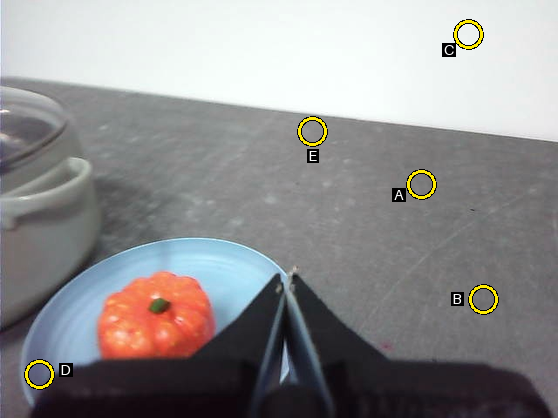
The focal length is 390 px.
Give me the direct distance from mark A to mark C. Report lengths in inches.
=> About 11.5 in, straight-line.
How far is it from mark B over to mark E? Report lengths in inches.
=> I'd say 16.7 in.
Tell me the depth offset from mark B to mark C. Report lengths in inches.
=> About 11.2 in further away.
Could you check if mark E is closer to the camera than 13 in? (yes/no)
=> no
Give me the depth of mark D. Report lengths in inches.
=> 10.5 in, roughly.
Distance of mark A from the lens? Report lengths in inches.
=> Somewhere near 21.5 in.
